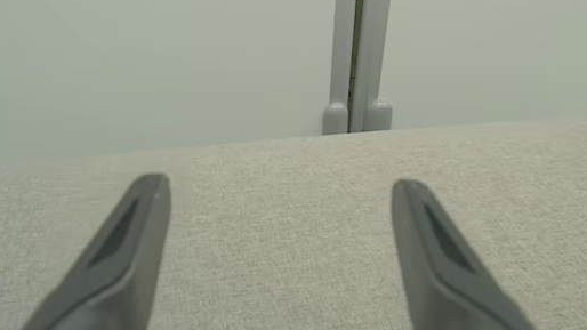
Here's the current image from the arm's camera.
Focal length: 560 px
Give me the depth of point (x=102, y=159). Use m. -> 0.420 m
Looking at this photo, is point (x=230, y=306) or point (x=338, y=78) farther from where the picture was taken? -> Point (x=338, y=78)
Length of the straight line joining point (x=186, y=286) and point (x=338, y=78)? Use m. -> 0.603 m
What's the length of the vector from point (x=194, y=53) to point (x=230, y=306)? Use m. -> 0.551 m
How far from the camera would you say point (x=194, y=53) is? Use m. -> 0.767 m
